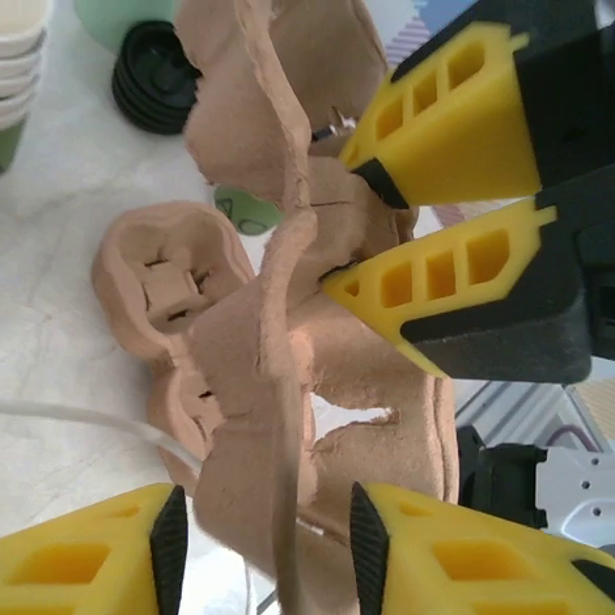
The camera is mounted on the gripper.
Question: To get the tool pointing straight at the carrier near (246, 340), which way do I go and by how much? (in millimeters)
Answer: 4 millimetres to the left, 21 millimetres up

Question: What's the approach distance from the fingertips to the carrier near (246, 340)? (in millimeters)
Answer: 25 millimetres

